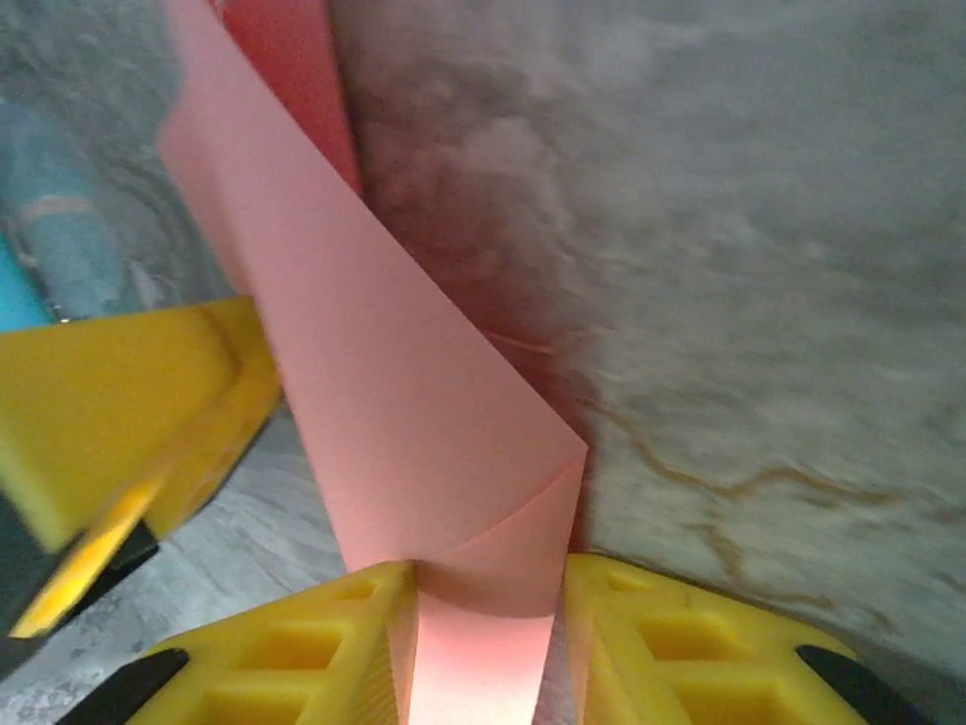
Distance, please: fingertips to the teal marker at (12, 293).
Something like 32.1 centimetres.
